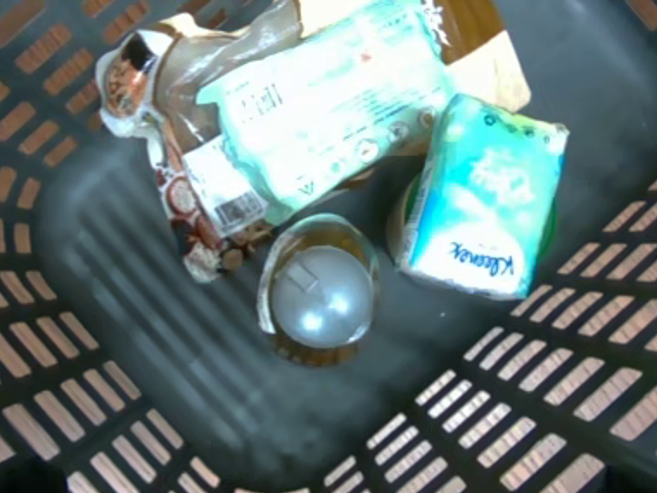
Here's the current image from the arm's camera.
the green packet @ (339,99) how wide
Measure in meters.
0.069 m wide.
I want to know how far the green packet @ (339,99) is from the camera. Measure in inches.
Maybe 11.1 in.
